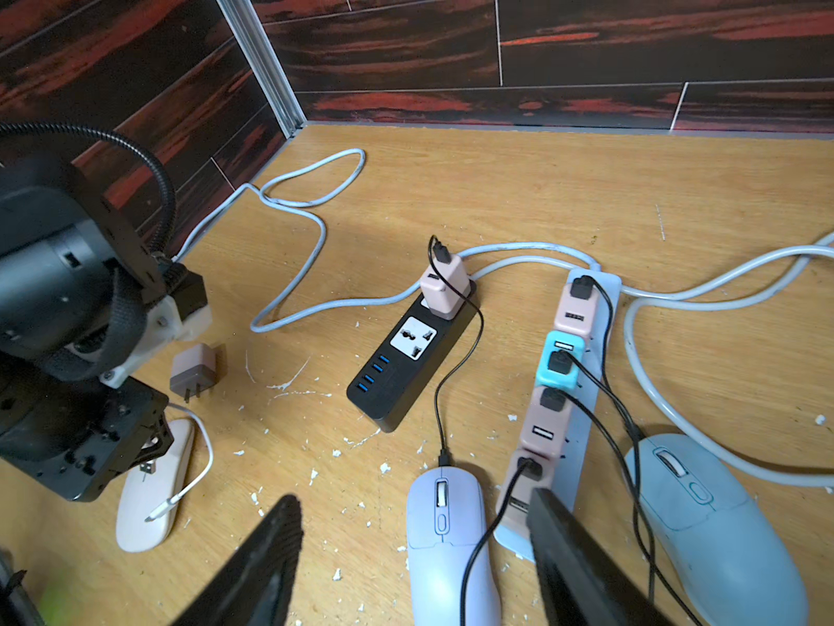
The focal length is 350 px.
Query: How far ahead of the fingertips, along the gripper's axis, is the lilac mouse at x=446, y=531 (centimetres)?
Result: 8.7 centimetres
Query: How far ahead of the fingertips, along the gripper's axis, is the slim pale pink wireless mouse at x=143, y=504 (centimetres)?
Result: 14.9 centimetres
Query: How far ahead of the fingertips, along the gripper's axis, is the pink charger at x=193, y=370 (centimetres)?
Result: 25.5 centimetres
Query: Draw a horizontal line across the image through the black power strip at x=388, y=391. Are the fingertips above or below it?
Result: below
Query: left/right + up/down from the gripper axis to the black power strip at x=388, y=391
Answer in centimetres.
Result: left 2.3 centimetres, down 11.0 centimetres
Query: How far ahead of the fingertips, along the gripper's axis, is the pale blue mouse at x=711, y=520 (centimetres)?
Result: 7.2 centimetres
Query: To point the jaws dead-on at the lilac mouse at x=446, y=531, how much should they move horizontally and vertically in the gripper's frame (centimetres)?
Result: right 2.2 centimetres, down 14.2 centimetres
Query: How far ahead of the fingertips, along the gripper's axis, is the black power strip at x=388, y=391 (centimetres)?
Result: 18.5 centimetres
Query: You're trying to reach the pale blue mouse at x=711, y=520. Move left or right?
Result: right
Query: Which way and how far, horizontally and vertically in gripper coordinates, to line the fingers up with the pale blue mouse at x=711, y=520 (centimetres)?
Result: right 17.4 centimetres, down 10.7 centimetres
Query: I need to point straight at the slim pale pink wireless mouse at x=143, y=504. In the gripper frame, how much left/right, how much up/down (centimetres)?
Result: left 24.8 centimetres, down 20.4 centimetres
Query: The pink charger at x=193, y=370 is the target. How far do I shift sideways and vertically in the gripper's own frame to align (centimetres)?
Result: left 24.4 centimetres, down 14.1 centimetres
